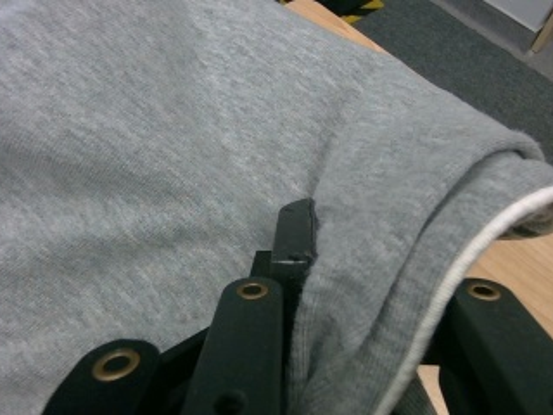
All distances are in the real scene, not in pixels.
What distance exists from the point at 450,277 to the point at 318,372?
0.03m

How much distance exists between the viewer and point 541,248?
0.942ft

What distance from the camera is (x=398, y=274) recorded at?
0.07 meters

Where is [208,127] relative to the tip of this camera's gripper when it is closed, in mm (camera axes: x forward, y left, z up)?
(23, 43, 35)

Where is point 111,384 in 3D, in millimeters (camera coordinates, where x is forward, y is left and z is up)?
(53, 22, -24)

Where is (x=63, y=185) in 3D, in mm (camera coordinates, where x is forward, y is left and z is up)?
(121, 65, 7)

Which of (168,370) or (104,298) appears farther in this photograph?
(104,298)

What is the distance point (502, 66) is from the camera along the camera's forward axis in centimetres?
121.0

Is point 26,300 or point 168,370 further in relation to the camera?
point 26,300

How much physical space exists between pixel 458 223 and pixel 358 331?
1.05 inches

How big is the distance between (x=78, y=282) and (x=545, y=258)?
1.059 ft

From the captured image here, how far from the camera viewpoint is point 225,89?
13.7 cm

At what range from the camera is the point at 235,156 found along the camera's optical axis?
0.13m

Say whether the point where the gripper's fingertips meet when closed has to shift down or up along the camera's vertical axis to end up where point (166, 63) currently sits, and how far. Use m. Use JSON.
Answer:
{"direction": "up", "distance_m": 0.058}

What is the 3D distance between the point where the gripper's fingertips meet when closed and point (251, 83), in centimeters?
6.2

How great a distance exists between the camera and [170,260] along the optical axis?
0.11 meters

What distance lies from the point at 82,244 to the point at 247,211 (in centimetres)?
4.9

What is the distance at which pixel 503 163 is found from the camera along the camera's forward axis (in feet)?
0.23

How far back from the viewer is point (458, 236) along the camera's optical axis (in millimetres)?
64

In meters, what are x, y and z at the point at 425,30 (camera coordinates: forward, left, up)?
(1.319, -0.547, 0.648)

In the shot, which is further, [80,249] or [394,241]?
[80,249]

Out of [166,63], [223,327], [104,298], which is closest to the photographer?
[223,327]

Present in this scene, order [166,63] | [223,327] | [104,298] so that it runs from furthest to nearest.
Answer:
[166,63], [104,298], [223,327]

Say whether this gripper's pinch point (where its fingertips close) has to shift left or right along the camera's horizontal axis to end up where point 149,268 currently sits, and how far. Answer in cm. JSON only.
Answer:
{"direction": "left", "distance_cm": 5.6}

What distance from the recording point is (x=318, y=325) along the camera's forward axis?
0.240ft

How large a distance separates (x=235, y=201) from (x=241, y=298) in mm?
59
